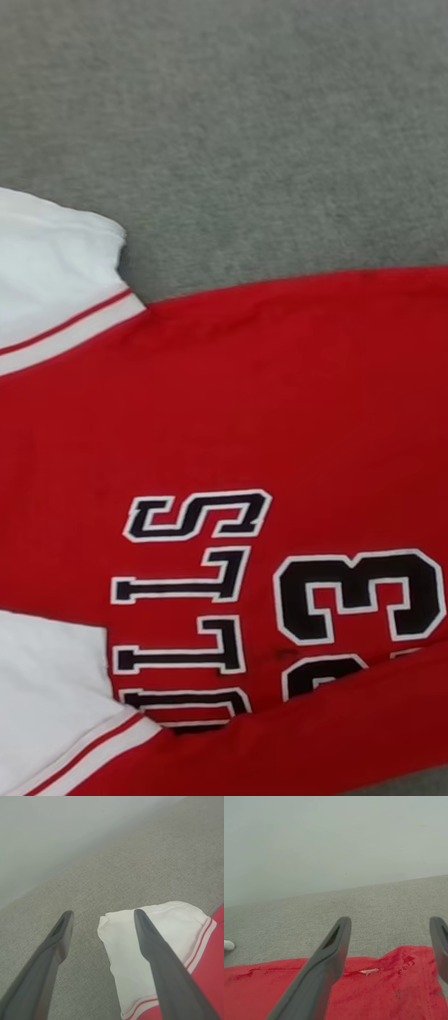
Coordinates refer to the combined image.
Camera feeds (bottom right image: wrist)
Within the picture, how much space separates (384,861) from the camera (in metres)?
0.56

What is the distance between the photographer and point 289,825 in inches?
22.13

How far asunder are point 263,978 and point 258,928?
12.6 centimetres

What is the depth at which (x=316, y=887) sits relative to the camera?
0.64m

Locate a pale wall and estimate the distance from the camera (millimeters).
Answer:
(331,828), 542 millimeters

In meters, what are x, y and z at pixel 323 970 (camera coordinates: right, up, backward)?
(-0.005, -0.024, -0.079)

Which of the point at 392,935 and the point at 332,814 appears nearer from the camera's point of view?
the point at 392,935

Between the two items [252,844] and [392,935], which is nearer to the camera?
[392,935]

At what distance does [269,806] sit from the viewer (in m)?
0.55

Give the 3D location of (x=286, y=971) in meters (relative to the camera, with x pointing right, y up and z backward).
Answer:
(-0.057, -0.075, -0.253)

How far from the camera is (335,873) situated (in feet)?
2.00

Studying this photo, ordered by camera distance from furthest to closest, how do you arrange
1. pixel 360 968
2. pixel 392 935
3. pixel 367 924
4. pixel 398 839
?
pixel 398 839 > pixel 367 924 > pixel 392 935 > pixel 360 968

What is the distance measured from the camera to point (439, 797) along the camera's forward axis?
0.45 metres

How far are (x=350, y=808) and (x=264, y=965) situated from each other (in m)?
0.41

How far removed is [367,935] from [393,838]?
1.172 ft

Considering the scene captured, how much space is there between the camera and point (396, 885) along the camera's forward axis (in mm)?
395

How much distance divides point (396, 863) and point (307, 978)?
0.54 m

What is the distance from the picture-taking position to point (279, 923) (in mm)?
363
